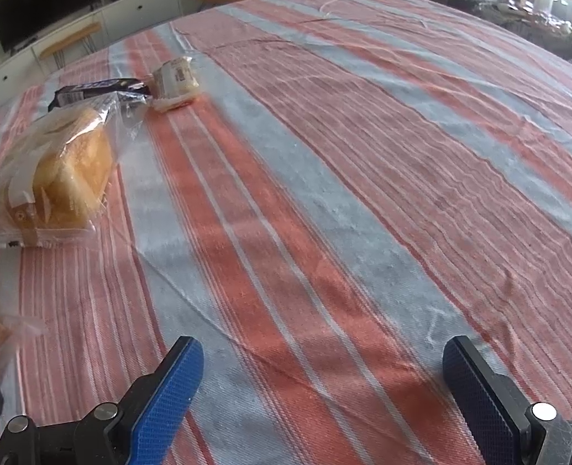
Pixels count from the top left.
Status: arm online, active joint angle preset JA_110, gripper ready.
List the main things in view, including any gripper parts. cloth, large clear-wrapped brown item, small wrapped item, black item, gripper fingers
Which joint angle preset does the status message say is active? JA_110
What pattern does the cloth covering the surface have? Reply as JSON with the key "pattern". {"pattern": "stripes"}
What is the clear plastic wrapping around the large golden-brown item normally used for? It is normally used to protect what is inside and keep it clean.
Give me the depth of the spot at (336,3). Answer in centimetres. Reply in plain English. The spot at (336,3) sits about 43.3 cm away.
